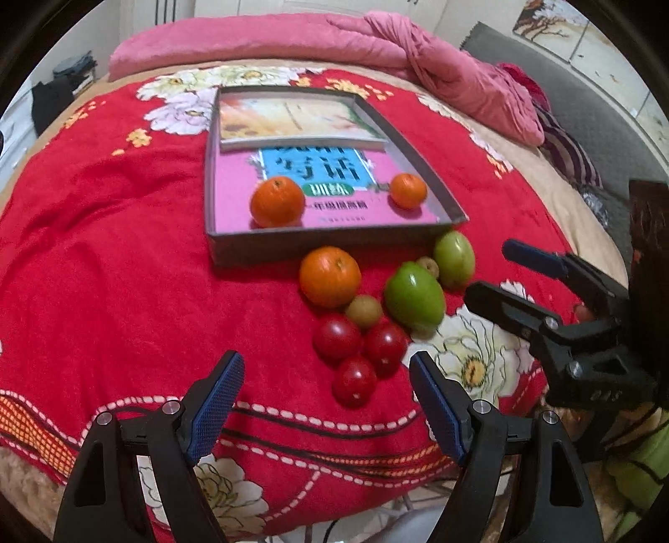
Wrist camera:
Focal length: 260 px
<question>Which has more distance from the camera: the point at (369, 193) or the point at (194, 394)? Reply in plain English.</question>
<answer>Looks like the point at (369, 193).</answer>
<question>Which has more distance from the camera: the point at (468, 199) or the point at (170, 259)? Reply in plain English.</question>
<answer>Looks like the point at (468, 199).</answer>
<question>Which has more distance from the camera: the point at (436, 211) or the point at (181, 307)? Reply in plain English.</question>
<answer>Looks like the point at (436, 211).</answer>
